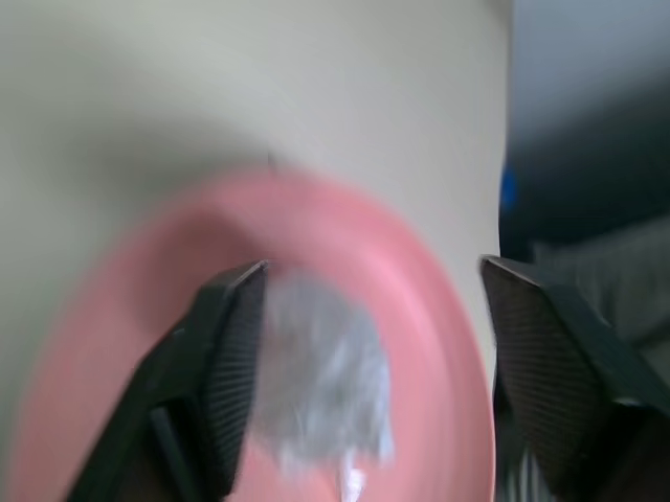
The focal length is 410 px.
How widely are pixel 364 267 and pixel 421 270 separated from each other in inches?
1.35

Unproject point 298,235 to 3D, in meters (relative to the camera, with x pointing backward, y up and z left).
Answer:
(-0.178, 0.006, 0.014)

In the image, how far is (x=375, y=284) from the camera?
20.6cm

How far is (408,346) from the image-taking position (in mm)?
212

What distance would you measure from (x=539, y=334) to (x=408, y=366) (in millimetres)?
142

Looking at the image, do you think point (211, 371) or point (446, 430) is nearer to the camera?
point (211, 371)

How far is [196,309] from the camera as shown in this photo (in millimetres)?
72

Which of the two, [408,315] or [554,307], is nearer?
[554,307]

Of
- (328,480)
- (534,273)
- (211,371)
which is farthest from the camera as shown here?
(328,480)

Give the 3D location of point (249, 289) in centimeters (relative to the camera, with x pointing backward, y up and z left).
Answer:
(-8.7, -0.8, 1.7)

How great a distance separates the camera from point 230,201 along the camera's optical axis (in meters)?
0.154

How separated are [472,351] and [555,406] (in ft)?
0.527

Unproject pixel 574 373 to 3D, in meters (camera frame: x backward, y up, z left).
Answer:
(-0.063, -0.019, -0.038)

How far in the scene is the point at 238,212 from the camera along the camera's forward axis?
15.6 centimetres

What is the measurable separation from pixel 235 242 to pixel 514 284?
102 mm

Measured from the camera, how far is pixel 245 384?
79 millimetres

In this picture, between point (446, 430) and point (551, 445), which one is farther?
point (446, 430)

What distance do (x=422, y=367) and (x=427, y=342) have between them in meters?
0.013

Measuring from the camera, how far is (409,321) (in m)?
0.214

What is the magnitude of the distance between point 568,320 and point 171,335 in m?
0.065

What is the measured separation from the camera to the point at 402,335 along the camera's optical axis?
0.211 metres

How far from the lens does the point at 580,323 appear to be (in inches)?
2.62

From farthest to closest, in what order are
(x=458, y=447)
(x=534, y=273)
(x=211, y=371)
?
(x=458, y=447) > (x=534, y=273) > (x=211, y=371)
